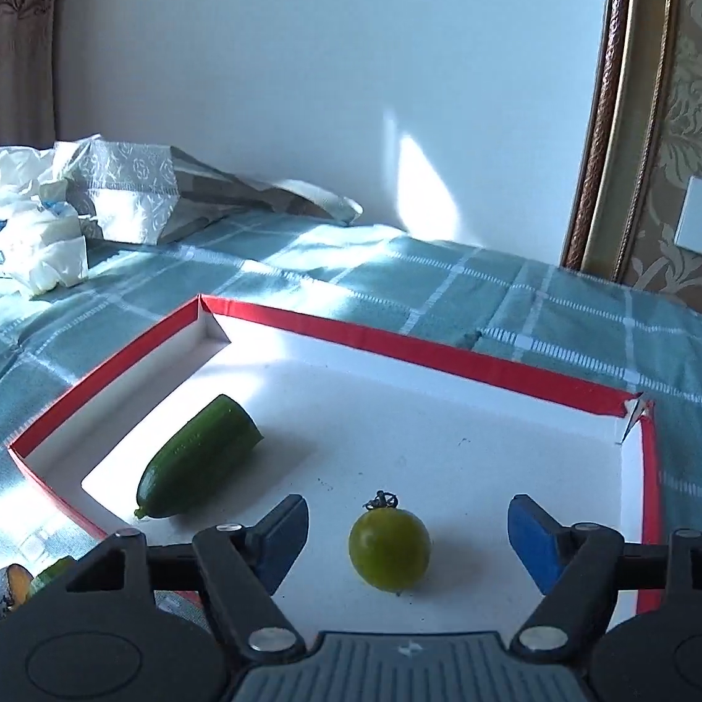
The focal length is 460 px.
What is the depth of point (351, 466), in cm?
24.0
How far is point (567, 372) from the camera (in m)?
0.33
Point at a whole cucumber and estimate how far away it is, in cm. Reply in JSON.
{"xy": [215, 443], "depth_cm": 20.9}
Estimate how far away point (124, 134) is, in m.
0.77
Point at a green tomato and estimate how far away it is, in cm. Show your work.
Position in the image: (390, 541)
Edge pixels: (359, 518), (421, 578)
Apparent size = sqrt((421 - 359)**2 + (578 - 518)**2) = 86 px
Physical size ~ 3.5 cm
Depth = focal length * physical size / apparent size = 460 * 3.5 / 86 = 18.7 cm
